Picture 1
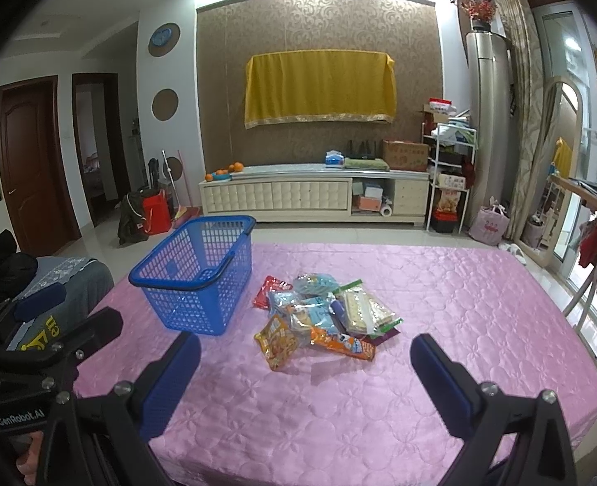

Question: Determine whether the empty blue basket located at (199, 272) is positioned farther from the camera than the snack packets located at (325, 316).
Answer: yes

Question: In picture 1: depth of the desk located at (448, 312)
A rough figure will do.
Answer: roughly 0.4 meters

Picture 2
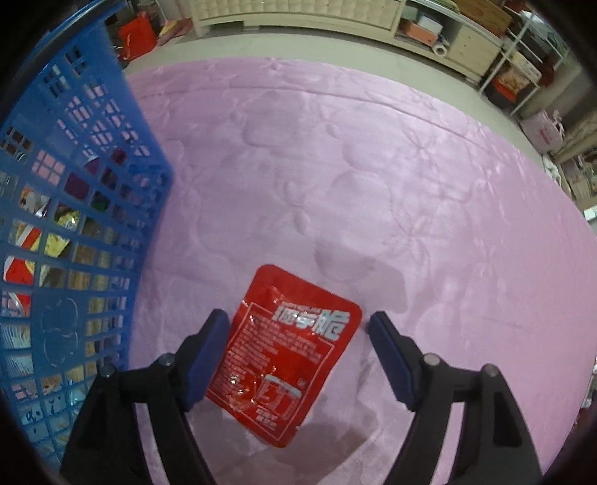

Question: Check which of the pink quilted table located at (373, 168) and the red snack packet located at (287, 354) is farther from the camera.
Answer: the pink quilted table

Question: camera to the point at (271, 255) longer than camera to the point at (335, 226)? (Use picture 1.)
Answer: no

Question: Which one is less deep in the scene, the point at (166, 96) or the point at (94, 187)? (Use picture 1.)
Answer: the point at (166, 96)

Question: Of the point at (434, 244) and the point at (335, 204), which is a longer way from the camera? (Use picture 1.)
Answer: the point at (335, 204)

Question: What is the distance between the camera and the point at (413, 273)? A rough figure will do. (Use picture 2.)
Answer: roughly 0.1 meters

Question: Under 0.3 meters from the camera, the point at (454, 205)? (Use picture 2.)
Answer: yes

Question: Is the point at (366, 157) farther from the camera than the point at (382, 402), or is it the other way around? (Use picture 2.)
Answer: the point at (366, 157)

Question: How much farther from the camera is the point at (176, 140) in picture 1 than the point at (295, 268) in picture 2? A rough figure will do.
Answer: 1.8 meters

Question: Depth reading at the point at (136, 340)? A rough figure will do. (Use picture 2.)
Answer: roughly 0.1 meters

